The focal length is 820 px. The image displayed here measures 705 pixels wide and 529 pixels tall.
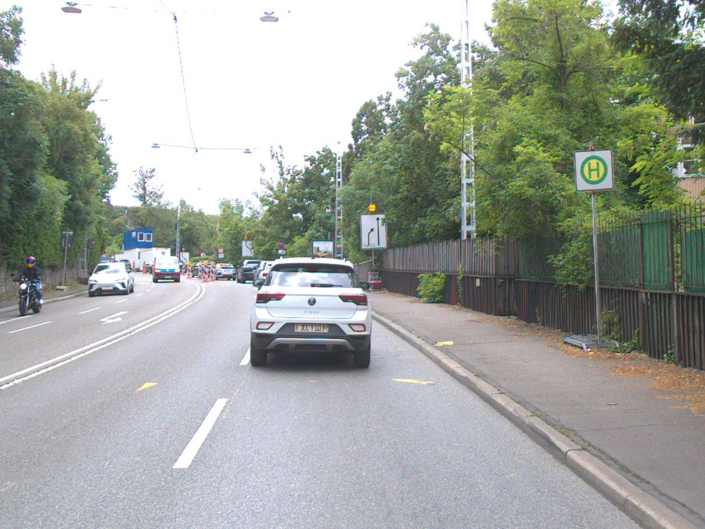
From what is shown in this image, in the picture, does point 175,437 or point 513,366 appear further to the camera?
point 513,366

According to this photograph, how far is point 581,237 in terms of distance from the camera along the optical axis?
14.2 metres

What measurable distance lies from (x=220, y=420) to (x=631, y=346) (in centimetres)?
664

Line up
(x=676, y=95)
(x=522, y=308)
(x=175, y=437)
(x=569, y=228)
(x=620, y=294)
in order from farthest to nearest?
1. (x=522, y=308)
2. (x=569, y=228)
3. (x=620, y=294)
4. (x=175, y=437)
5. (x=676, y=95)

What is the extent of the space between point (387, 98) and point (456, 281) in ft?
41.2

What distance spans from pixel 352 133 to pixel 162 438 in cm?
6867

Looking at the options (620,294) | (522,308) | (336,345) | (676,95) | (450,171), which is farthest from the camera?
(450,171)

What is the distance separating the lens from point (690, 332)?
10321 millimetres

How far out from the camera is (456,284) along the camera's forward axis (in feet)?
82.0

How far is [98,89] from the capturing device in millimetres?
46325

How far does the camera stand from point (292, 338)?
36.0 feet

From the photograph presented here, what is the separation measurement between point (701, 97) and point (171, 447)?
5134 millimetres

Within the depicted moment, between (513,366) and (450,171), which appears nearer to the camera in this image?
(513,366)

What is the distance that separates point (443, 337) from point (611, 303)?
12.4ft

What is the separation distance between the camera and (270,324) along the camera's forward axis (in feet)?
36.1

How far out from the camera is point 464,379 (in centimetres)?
1090

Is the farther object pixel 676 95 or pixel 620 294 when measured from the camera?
pixel 620 294

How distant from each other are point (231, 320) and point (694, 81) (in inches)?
649

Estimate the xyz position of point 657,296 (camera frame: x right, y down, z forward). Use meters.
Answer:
(4.25, 0.43, 11.23)

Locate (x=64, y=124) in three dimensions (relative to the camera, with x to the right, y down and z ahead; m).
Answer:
(-16.26, -7.55, 46.49)

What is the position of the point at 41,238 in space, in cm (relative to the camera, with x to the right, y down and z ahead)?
(-1368, -108, 3632)

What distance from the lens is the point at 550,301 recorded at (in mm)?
16159

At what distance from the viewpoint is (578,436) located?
675cm
